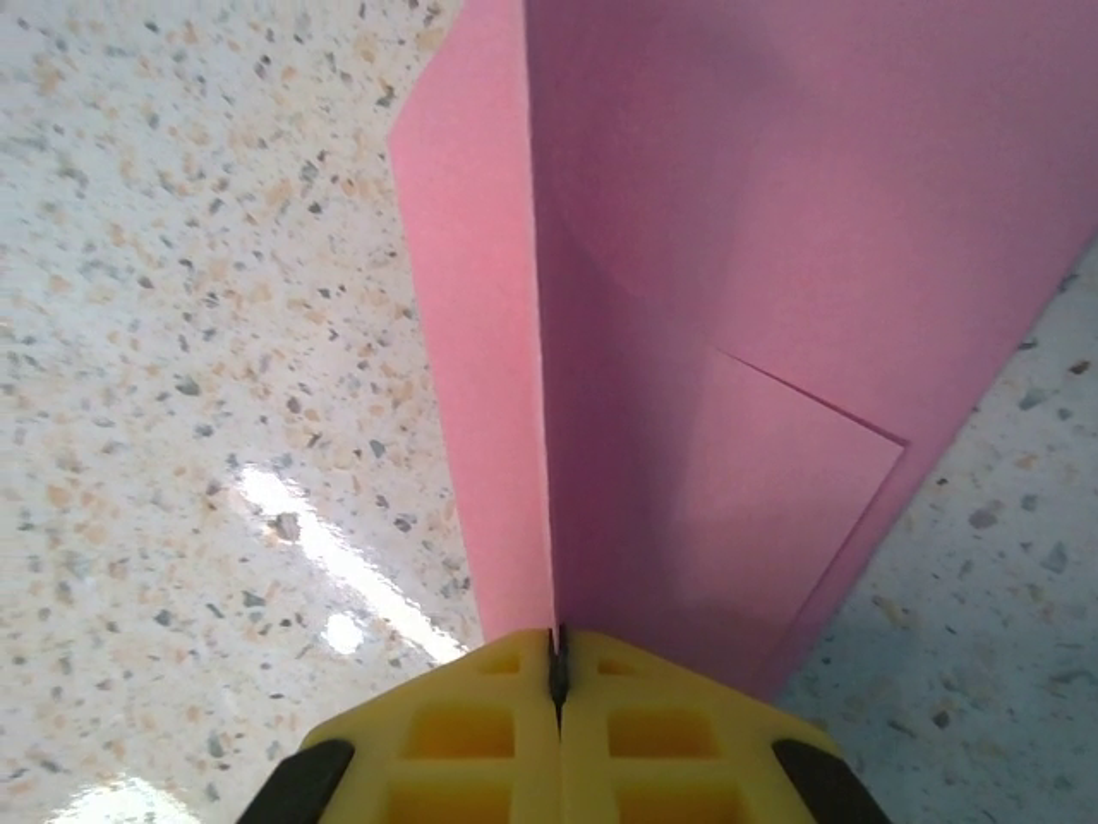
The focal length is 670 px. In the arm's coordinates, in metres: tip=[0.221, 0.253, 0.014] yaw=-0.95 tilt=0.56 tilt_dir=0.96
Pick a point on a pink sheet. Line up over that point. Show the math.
Pink sheet: at (814, 213)
Spot straight below the gripper: (570, 655)
Gap right in the image ≈ 0.036 m
Gap up in the image ≈ 0.062 m
Image right, in the arm's axes = (cos(yaw), sin(yaw)) = (cos(-0.95), sin(-0.95)) = (0.582, -0.813)
Image up, in the arm's axes = (-sin(yaw), cos(yaw)) = (0.813, 0.582)
Move = gap right · image right + gap up · image up = 0.036 · (0.582, -0.813) + 0.062 · (0.813, 0.582) = (0.071, 0.007) m
Goal = tip + move = (0.221, 0.253) + (0.071, 0.007) = (0.292, 0.260) m
Length of the move = √(0.071² + 0.007²) = 0.071 m
Lined up before moving (within 0.02 m)? 0.071 ≥ 0.02, so no
